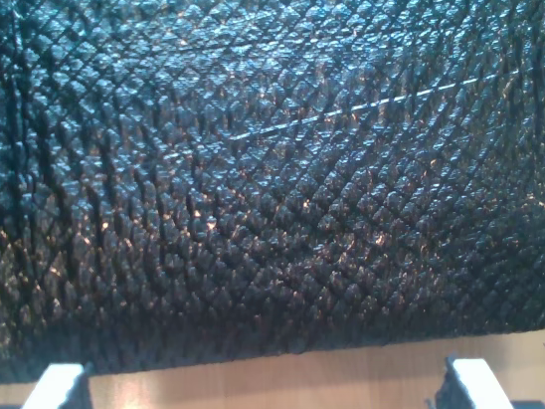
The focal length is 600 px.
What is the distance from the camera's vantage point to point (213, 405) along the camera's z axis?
33.4 centimetres

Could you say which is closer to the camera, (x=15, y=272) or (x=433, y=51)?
(x=15, y=272)

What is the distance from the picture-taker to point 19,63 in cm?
27.0

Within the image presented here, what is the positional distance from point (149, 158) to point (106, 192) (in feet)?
0.074

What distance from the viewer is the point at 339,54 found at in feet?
0.907

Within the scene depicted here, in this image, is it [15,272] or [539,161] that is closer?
[15,272]

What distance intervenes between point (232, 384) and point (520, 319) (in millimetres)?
157

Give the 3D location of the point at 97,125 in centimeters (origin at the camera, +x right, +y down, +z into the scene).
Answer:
(-7.4, -3.3, 26.1)

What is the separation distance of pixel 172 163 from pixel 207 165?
0.015 metres

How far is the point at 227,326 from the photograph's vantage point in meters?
0.248

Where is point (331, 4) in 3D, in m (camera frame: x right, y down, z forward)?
(0.027, -0.092, 0.284)

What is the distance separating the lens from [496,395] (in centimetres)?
10.8

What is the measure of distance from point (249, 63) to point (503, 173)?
0.403 ft

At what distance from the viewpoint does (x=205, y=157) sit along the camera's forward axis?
25.8 centimetres

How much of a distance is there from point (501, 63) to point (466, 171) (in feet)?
0.190

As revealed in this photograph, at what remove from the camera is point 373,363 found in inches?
13.75

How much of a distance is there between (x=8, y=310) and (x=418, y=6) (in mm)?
225

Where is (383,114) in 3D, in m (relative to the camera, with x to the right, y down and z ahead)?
(0.049, -0.040, 0.270)

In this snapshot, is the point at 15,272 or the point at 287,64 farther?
the point at 287,64

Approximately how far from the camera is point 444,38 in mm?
285

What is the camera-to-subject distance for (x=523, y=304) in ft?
0.866
